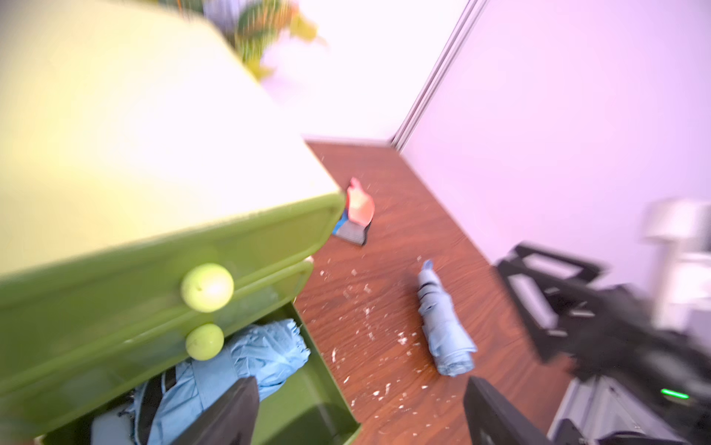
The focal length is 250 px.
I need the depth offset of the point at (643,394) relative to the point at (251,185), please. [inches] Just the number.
1.6
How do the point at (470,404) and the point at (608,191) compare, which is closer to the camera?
point at (470,404)
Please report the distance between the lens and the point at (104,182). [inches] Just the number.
4.1
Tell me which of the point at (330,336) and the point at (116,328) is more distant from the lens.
point at (330,336)
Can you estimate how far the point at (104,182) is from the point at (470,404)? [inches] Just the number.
6.4
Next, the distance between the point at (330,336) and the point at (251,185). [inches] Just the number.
10.2
